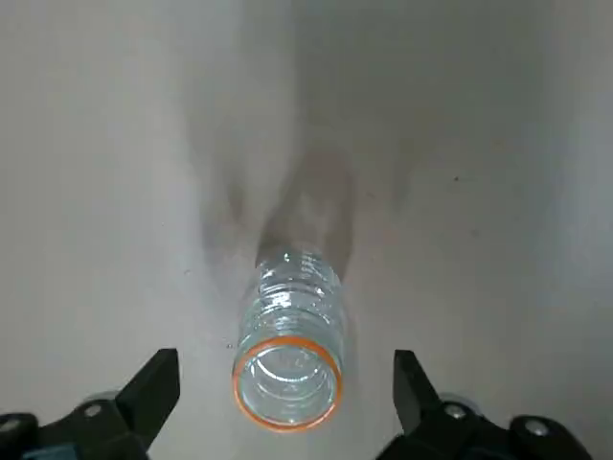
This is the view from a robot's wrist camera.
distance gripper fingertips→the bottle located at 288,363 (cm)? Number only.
0.4
